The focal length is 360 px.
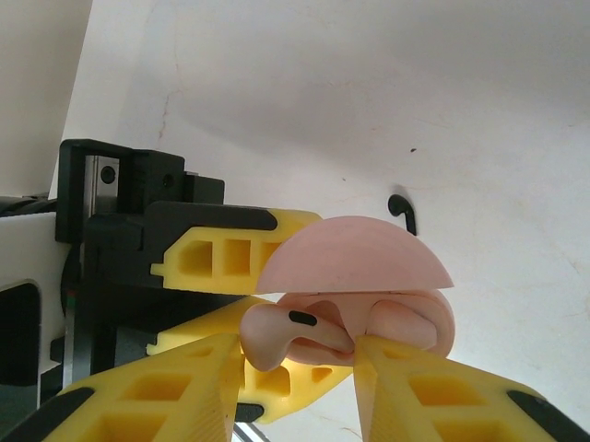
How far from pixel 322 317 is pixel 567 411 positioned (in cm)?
20.9

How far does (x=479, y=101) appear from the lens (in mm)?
227

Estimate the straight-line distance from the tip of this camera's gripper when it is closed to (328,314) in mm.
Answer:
13

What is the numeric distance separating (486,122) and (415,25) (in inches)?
3.34

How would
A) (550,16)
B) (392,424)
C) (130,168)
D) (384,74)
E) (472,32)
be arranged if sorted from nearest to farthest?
(392,424) → (130,168) → (550,16) → (472,32) → (384,74)

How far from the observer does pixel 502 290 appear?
0.22 metres

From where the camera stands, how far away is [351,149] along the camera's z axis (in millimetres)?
274

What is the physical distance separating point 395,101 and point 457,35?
0.180 ft

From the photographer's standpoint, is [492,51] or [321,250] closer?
[321,250]

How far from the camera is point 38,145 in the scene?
545mm

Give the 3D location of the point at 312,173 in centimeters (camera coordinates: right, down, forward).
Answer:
(1.6, -3.7, 29.3)

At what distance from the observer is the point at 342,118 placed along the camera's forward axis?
277 mm

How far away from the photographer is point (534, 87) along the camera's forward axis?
212 millimetres

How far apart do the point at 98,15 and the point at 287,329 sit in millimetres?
517

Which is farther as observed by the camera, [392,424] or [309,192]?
[309,192]

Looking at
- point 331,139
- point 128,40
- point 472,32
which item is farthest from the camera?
point 128,40

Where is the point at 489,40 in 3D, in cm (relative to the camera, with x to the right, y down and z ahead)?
(12.3, -11.2, 22.4)

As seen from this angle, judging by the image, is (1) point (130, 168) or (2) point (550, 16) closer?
(1) point (130, 168)

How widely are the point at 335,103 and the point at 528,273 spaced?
0.18 m

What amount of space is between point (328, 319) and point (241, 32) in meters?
0.31

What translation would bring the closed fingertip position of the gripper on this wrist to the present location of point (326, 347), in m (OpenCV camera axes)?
(0.007, -0.001, 0.000)

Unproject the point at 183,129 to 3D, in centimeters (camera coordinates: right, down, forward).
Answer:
(-11.1, -9.3, 37.0)

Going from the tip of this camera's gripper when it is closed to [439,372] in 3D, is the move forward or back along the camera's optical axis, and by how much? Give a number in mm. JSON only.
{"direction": "back", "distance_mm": 24}

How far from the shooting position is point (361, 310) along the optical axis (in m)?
0.09

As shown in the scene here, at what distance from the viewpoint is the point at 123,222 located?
0.353ft

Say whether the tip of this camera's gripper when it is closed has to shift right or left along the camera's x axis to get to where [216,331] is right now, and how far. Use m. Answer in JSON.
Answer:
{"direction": "left", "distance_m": 0.025}

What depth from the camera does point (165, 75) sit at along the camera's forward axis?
1.258 feet
